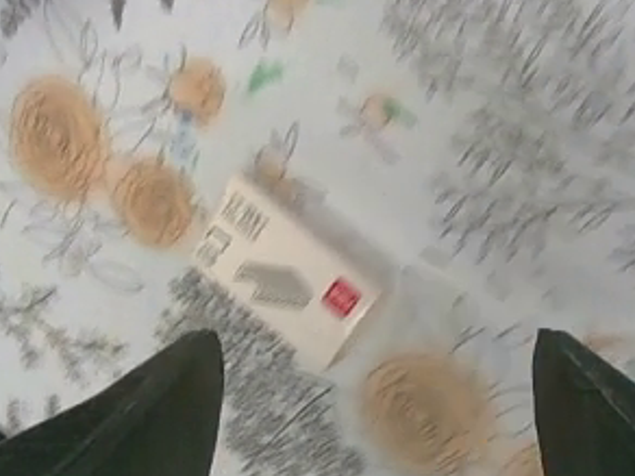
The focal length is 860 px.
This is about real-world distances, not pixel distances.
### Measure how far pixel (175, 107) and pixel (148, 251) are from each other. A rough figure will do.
5 cm

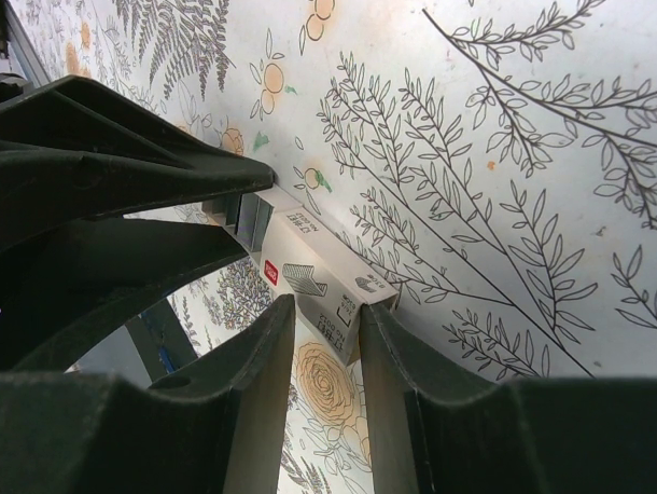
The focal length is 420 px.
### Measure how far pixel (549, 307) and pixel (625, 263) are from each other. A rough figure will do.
2 cm

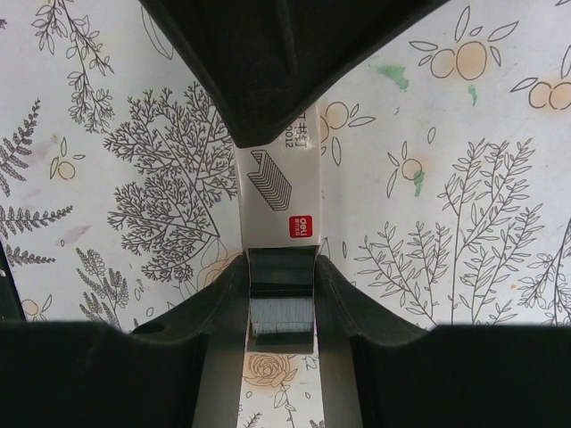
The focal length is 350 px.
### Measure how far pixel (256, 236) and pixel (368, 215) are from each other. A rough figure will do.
5 cm

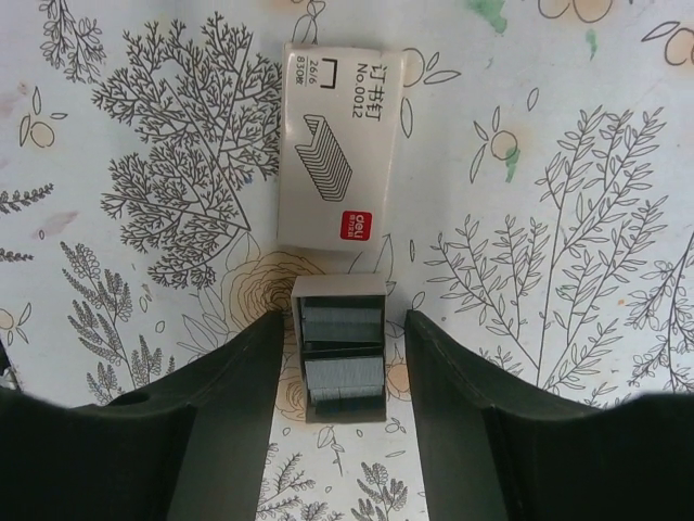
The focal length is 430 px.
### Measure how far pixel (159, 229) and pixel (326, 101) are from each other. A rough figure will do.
7 cm

